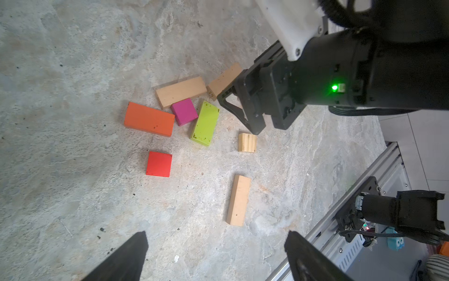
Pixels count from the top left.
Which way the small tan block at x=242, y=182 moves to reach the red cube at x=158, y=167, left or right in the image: left.
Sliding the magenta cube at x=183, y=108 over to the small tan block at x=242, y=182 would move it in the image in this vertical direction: down.
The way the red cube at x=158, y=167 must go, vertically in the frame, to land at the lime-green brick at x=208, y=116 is up.
